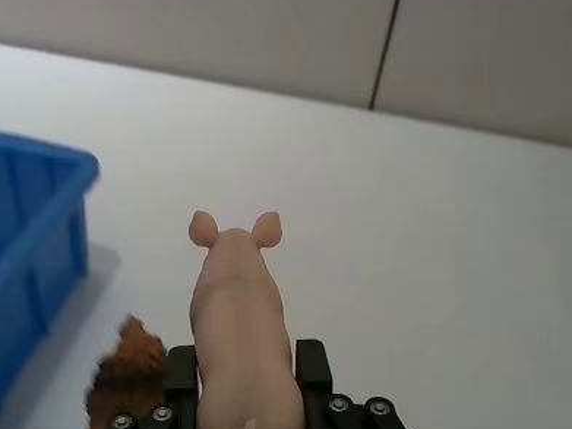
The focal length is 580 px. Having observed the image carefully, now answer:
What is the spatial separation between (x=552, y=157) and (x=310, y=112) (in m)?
0.210

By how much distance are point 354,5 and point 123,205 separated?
0.870 ft

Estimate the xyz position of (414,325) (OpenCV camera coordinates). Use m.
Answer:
(0.073, 0.064, 0.340)

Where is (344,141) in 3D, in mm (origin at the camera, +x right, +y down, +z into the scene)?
(48, -62, 493)

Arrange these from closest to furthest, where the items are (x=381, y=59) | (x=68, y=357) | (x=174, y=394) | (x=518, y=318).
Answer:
1. (x=174, y=394)
2. (x=68, y=357)
3. (x=518, y=318)
4. (x=381, y=59)

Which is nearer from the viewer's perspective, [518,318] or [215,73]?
[518,318]

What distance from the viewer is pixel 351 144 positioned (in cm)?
49.0

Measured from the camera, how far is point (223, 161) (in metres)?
0.445

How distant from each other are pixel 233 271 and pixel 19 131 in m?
0.343

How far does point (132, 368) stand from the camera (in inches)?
8.11

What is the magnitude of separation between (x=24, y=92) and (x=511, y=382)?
17.09 inches

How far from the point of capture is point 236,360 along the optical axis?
0.502 ft

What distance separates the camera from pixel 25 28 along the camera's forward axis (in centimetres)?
54.9

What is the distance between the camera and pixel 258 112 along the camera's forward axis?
0.511 meters

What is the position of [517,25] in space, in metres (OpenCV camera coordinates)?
(0.189, -0.155, 0.491)

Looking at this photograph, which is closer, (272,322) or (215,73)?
(272,322)

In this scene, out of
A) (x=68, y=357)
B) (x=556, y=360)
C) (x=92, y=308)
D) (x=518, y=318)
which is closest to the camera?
(x=68, y=357)

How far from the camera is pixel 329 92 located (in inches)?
21.58

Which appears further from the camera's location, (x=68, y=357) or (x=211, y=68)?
(x=211, y=68)

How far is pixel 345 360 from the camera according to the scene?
31.2cm

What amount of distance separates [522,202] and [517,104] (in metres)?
0.121

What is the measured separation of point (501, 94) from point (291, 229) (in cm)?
25.8

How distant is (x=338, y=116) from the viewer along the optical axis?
522mm
